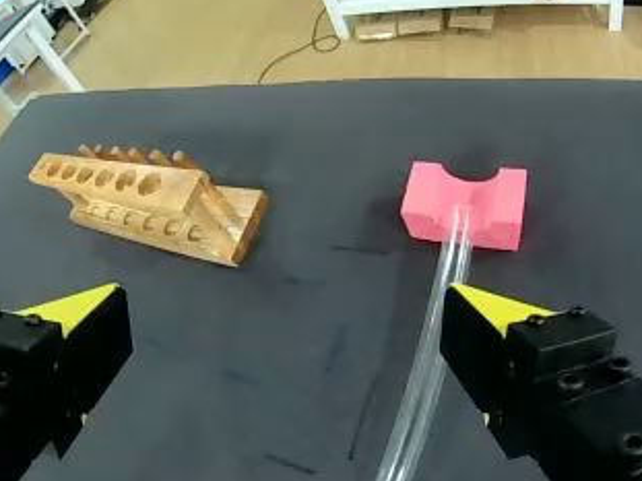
Prompt: Does the gap between the lens and the pink block at pixel (x=467, y=195) exceed 0.46 m? Reply YES or NO.
Response: NO

Prompt: Does the gap between the lens and the spot at (x=500, y=44) exceed 0.84 m? Reply YES or NO.
Response: YES

Prompt: Does the gap between the lens and the spot at (x=273, y=376) exceed 0.5 m? Reply YES or NO.
Response: NO

Prompt: Does the gap between the lens and the spot at (x=176, y=46) exceed 0.88 m? Reply YES or NO.
Response: YES

Prompt: Does the gap between the lens and the spot at (x=537, y=56) exceed 2 m? Reply YES or NO.
Response: NO

Prompt: Does the gap between the lens and the spot at (x=314, y=29) exceed 4 m? Reply YES or NO.
Response: NO

